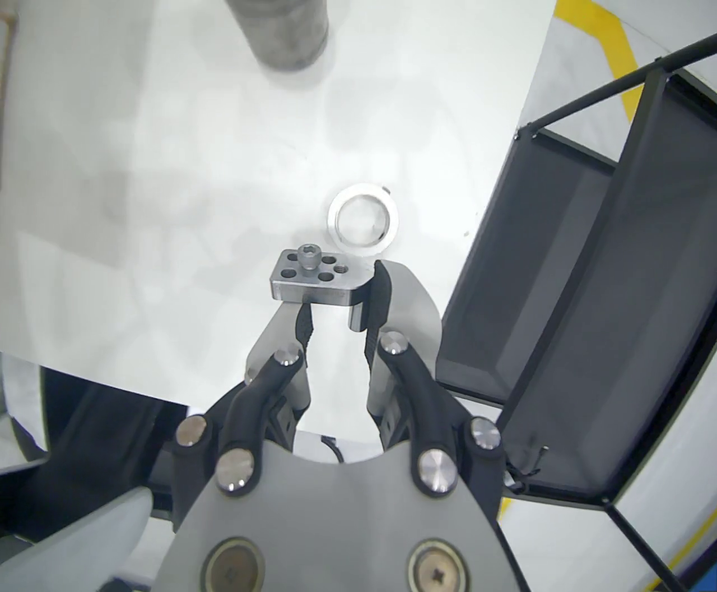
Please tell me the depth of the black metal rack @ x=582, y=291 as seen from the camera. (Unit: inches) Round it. It's 16 inches away.
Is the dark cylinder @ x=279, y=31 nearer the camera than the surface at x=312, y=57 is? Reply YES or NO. YES.
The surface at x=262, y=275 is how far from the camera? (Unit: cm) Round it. About 20 centimeters.
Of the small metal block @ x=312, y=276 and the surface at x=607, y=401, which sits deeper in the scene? Looks like the surface at x=607, y=401.
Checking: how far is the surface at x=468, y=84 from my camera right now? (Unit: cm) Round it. Close to 17 centimeters.
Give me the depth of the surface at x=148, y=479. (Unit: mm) 524 millimeters, roughly.
